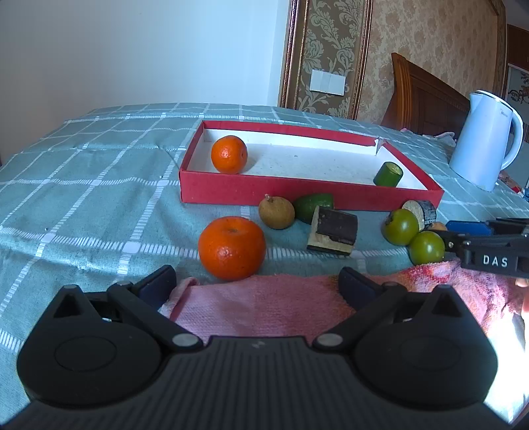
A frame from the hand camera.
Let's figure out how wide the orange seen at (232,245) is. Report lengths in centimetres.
4.3 cm.

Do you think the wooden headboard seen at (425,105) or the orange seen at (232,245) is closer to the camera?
The orange.

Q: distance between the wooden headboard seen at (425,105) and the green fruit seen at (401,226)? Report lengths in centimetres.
134.6 cm.

